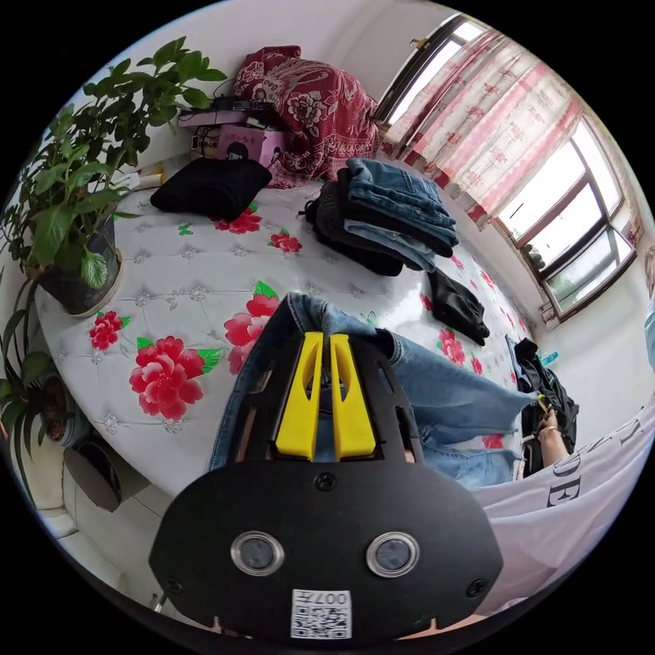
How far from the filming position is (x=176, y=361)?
0.860ft

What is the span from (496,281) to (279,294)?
2245 millimetres

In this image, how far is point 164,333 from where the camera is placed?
27.1cm

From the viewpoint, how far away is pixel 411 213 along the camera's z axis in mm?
405

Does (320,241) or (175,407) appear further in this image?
(320,241)

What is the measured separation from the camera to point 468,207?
121.5 centimetres

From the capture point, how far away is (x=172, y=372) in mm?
251

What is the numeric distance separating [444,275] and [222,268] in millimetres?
807

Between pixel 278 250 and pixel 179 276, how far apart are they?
0.828 ft

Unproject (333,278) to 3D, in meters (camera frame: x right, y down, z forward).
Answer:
(0.013, -0.144, 0.498)

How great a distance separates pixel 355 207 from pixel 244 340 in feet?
1.267

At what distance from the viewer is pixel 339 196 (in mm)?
419

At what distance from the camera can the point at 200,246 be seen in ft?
1.230

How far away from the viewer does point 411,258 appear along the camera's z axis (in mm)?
505

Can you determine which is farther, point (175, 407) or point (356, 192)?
point (356, 192)

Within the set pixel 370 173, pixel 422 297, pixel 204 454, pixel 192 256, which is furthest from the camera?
pixel 422 297

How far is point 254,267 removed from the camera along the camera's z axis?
1.344 feet

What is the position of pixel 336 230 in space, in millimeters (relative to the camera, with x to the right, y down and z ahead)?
(20, -269, 465)

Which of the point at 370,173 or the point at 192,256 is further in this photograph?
the point at 370,173

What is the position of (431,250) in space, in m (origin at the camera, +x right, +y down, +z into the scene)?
(0.296, -0.236, 0.477)

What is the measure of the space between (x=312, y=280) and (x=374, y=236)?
0.677ft

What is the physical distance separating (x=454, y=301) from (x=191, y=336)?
2.604ft

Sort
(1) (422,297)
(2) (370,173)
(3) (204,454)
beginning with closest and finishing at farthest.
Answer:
(3) (204,454), (2) (370,173), (1) (422,297)
